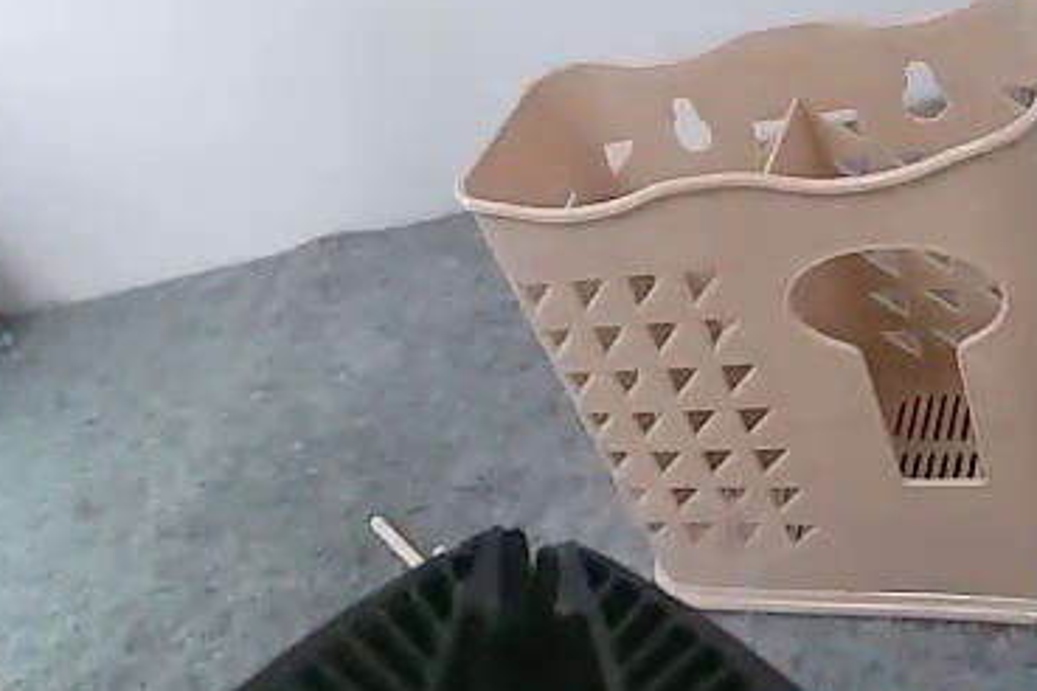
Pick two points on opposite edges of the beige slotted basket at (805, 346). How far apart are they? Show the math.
Actual size ≈ 16.8 cm
Opposite edges: (753, 35), (822, 610)
Size in pixels = √((822 − 753)² + (610 − 35)²) = 579 px
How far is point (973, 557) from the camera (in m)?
0.35
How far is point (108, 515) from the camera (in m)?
0.56
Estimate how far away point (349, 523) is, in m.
0.49
